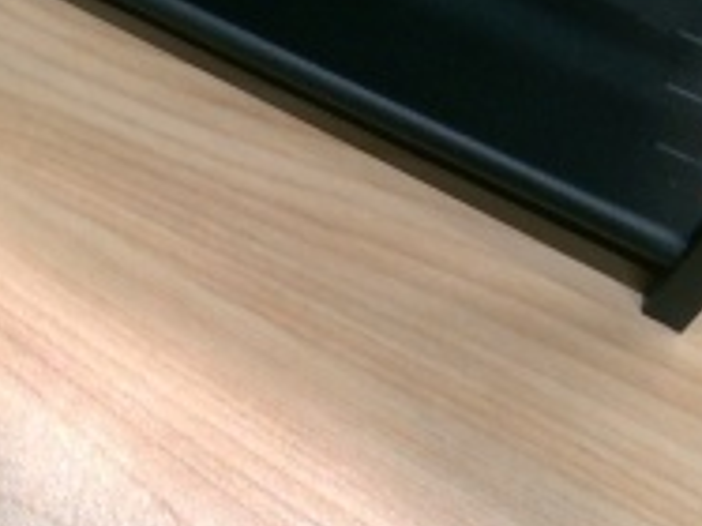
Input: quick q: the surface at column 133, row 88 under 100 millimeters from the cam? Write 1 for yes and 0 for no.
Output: 0
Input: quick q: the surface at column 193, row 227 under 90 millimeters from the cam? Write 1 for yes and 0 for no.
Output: 0
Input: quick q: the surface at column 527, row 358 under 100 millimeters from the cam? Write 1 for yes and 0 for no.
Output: 0
